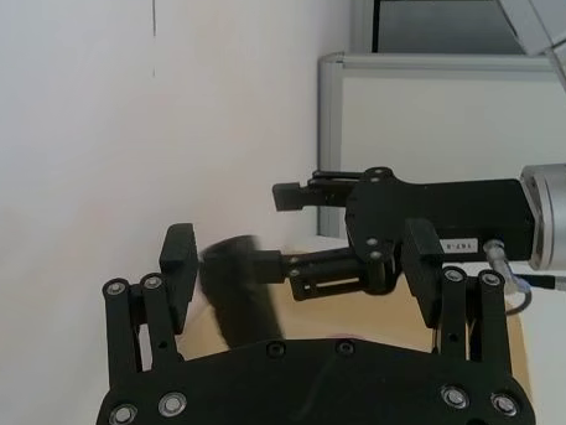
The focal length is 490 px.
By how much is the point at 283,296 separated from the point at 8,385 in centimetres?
26.5

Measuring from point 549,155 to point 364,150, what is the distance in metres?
0.286

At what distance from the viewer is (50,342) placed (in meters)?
0.283

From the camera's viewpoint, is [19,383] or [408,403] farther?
[19,383]

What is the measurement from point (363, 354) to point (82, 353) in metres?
0.238

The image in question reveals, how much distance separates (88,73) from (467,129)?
64.3cm

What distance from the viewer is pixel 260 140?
1.830 feet

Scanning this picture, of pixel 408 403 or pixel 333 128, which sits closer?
pixel 408 403

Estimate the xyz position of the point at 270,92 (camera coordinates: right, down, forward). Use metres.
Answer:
(-0.014, -0.140, 0.561)

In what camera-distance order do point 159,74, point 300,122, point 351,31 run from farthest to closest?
point 351,31, point 300,122, point 159,74

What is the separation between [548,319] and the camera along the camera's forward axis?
30.84 inches

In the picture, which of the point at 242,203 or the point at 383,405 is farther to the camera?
the point at 242,203

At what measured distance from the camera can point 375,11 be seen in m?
1.019

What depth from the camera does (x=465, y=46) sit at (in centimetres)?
102.4

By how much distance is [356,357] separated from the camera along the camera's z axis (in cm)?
13.4

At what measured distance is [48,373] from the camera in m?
0.288

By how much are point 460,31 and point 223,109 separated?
0.776m

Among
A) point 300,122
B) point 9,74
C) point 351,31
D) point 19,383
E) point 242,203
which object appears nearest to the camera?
point 9,74

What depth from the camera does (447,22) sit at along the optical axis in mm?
1013

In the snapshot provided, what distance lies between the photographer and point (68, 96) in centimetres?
24.8

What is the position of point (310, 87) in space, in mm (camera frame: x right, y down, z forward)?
(43, -196, 752)

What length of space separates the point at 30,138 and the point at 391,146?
646mm

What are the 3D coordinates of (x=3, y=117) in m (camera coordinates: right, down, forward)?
(-0.123, -0.042, 0.212)
